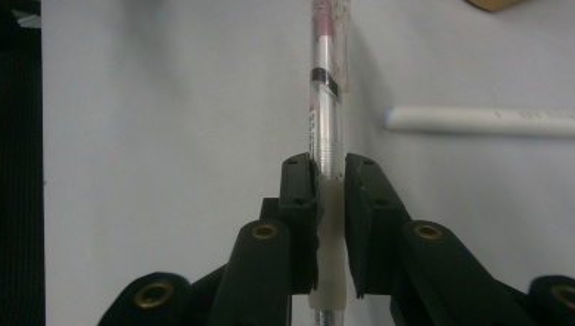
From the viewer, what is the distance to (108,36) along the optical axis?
0.22m

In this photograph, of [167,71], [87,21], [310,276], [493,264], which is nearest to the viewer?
[310,276]

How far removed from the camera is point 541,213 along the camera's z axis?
13.9 cm

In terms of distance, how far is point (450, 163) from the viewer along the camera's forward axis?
0.15 metres

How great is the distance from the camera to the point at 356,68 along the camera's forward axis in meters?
0.18

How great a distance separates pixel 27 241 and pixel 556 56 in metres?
0.30

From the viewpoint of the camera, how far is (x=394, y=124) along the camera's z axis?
6.17 inches

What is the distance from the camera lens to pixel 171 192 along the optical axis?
172 mm

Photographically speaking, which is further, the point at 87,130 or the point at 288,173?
the point at 87,130

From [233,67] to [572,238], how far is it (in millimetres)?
190

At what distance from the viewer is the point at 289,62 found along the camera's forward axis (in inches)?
7.45

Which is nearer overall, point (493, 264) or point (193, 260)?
point (493, 264)

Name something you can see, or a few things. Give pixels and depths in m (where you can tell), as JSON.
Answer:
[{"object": "white table cover", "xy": [167, 99], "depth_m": 0.194}, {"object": "clear pen", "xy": [326, 99]}]

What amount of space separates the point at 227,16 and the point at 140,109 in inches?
3.20

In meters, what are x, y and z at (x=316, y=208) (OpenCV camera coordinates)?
(0.008, 0.012, 0.085)

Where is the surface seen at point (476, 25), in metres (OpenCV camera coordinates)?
(0.107, -0.078, 0.178)

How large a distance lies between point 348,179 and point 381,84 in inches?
4.06

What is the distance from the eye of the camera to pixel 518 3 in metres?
0.18
